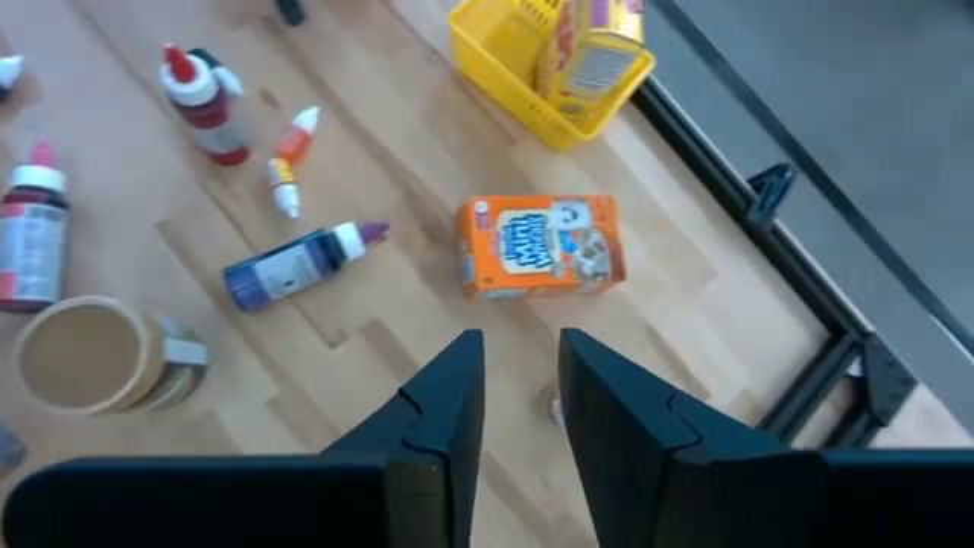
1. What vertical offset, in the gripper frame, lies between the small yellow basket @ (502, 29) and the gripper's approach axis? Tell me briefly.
Approximately 10.3 cm up.
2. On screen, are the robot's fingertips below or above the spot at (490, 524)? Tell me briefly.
The robot's fingertips appear above the spot at (490, 524) in the camera image.
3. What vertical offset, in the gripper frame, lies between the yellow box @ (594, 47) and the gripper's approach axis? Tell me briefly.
Approximately 7.9 cm up.
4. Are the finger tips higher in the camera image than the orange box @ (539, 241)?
No.
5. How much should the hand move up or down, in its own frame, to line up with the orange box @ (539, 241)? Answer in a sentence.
Go 5.8 cm down.
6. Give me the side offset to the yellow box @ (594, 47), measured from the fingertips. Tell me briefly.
Just about 6.5 cm right.
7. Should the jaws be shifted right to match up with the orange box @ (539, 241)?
Yes
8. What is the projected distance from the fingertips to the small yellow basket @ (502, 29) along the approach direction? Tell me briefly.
About 41.7 cm along the axis.
